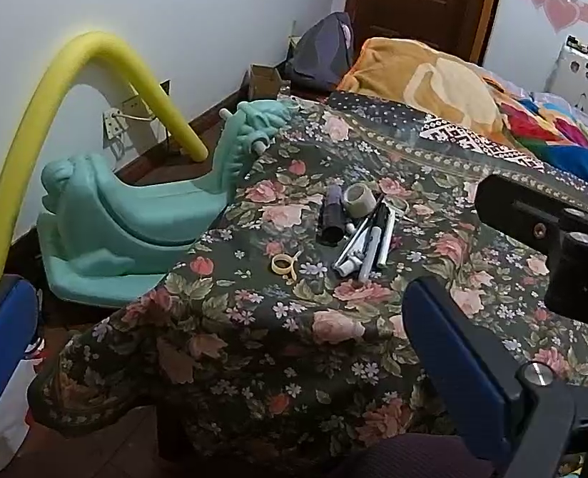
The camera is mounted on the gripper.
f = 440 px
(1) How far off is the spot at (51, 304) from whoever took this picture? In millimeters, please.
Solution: ~880 millimeters.
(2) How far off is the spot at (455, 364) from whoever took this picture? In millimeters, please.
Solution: ~97 millimeters.
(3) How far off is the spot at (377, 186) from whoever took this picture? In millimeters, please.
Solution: ~648 millimeters.
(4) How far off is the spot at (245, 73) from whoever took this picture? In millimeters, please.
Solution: ~1822 millimeters.
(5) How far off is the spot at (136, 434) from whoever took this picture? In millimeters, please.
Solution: ~733 millimeters.
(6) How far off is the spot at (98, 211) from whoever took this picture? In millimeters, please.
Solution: ~779 millimeters.
